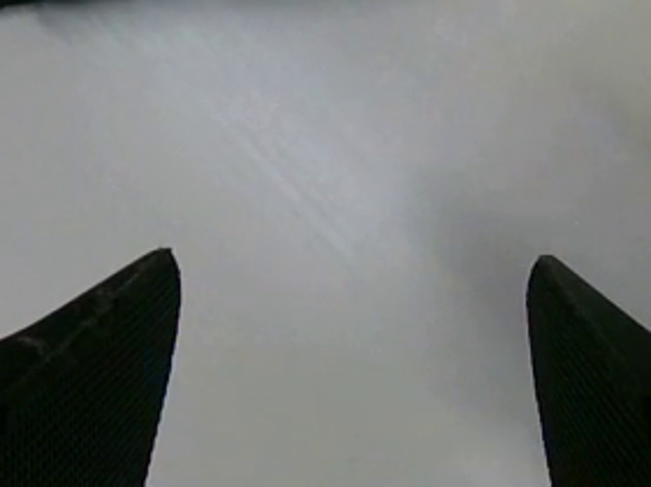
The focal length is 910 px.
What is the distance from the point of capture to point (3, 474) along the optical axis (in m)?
0.086

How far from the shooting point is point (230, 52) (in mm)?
244

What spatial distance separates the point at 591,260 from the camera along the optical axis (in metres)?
0.221

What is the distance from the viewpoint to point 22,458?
0.296 feet

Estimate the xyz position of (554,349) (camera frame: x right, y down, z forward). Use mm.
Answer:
(31, 14, 120)

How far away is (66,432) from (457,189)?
0.479 ft

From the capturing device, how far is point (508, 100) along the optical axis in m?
0.217

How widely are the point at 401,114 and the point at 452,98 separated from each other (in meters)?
0.014

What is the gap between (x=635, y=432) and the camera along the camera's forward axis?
0.082 meters

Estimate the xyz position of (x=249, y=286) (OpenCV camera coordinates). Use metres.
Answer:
(-0.022, 0.012, 0.266)

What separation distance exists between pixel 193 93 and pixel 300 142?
1.35 inches

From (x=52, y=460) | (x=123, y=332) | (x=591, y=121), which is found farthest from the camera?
(x=591, y=121)

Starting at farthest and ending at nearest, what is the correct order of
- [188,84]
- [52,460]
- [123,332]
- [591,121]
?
[188,84] → [591,121] → [123,332] → [52,460]

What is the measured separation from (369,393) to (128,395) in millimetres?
143

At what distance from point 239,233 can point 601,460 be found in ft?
0.575

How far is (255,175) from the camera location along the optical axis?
253mm

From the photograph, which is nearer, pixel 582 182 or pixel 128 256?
pixel 582 182

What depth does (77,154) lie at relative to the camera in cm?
27.5

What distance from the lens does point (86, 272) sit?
28.9cm

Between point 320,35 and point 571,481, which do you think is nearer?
point 571,481

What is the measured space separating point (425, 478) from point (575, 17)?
13.5cm

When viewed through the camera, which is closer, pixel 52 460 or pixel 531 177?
pixel 52 460

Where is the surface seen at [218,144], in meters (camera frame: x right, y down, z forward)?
(-0.030, -0.028, 0.254)
